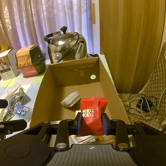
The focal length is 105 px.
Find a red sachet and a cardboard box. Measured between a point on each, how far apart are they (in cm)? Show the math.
Red sachet: at (93, 116), depth ~ 13.5 cm
Cardboard box: at (41, 94), depth ~ 29.3 cm
Gap across the image ~ 15.5 cm
Depth gap = 29.3 - 13.5 = 15.8 cm
Distance = sqrt(gap across the image**2 + depth gap**2) = sqrt(15.5**2 + 15.8**2) = 22.1 cm
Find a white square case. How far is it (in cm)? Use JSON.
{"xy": [71, 101], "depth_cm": 34.4}
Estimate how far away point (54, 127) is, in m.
0.09
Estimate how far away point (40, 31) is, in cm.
123.7
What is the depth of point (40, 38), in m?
1.29
